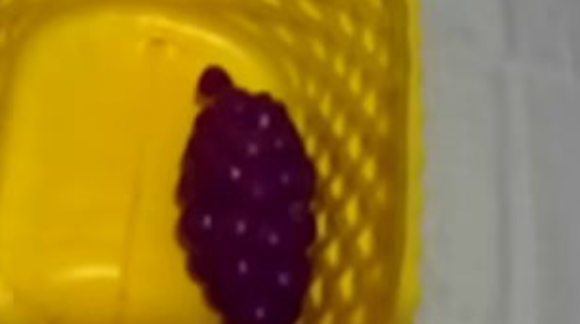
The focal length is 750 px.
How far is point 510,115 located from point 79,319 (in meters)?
0.24

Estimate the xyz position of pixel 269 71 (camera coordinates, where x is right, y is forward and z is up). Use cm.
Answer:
(-1.0, 35.7, 4.4)

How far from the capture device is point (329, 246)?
0.29 metres

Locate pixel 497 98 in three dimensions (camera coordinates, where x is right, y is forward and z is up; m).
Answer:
(0.112, 0.392, 0.036)

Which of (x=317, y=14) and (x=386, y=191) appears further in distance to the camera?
(x=317, y=14)

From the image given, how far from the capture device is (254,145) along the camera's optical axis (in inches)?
11.31

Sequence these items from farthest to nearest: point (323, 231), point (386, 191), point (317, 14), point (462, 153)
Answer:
point (462, 153) → point (317, 14) → point (323, 231) → point (386, 191)

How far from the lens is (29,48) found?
12.99 inches

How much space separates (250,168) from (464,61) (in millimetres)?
169

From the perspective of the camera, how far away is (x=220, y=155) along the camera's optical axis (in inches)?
11.11

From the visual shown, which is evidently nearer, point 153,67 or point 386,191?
point 386,191

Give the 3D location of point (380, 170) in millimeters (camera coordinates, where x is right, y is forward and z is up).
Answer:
(34, 275, -3)

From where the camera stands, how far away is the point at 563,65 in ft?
1.36

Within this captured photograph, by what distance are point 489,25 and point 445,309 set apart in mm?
169

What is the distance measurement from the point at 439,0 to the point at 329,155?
0.15 m

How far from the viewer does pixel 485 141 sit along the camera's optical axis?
379mm

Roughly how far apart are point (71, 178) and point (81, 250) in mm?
34

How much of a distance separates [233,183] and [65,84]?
10.7 centimetres

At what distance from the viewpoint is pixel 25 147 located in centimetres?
31.7

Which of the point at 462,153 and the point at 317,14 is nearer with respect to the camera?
the point at 317,14

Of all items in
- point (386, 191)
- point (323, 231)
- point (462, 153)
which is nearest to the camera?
point (386, 191)

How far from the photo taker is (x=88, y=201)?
1.035ft

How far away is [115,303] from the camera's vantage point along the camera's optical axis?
0.30 m
